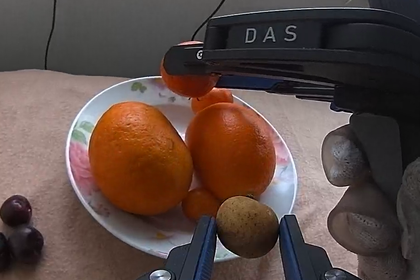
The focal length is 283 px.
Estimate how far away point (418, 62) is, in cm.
7.2
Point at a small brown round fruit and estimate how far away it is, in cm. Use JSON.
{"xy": [247, 226], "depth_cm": 11.7}
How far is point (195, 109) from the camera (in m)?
0.235
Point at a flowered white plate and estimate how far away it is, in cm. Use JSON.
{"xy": [82, 140], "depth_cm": 17.7}
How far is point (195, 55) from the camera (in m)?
0.148
